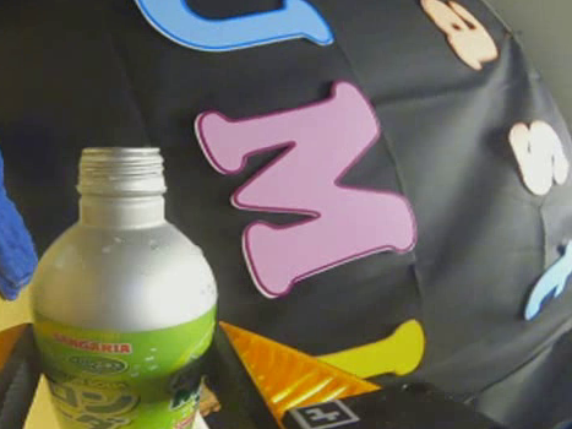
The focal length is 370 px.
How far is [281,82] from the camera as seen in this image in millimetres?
574

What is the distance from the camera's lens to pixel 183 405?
4.78 inches

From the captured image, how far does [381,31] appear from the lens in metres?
0.657

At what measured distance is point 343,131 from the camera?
617mm

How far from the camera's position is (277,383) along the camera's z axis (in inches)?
4.13

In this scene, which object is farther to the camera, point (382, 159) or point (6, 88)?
point (382, 159)

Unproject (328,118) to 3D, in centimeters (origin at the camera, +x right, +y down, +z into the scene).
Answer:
(8.4, -17.6, 60.6)

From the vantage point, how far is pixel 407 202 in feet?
2.244

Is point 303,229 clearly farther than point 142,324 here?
Yes

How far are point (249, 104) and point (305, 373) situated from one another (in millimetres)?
517

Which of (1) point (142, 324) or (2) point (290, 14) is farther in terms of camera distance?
(2) point (290, 14)

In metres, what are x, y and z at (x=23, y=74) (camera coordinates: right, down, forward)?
(-0.407, -0.274, 0.456)

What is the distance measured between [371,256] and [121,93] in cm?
52.6

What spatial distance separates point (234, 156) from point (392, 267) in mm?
383

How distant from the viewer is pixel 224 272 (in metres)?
0.571

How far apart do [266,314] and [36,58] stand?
624 millimetres

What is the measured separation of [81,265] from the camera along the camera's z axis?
0.096 m

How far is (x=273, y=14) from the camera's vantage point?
1.848 ft

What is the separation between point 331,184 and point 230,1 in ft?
1.270

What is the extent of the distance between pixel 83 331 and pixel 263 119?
52.0 centimetres

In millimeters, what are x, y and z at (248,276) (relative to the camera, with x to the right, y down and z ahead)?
(-57, 110, 582)
